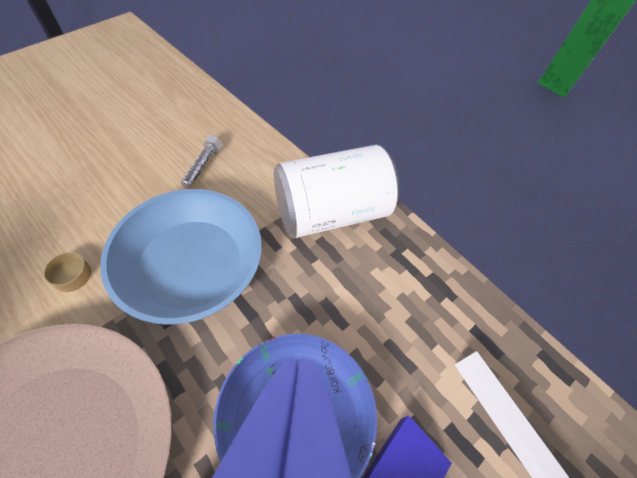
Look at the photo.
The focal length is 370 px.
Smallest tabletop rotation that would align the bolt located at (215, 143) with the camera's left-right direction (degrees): 72
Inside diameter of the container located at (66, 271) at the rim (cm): 3
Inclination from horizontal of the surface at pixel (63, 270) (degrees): 1
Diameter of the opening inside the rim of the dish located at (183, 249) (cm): 13
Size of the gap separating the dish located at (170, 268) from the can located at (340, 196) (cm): 3
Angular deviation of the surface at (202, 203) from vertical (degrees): 34
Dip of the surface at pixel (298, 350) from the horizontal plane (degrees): 55
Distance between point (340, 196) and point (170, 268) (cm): 18
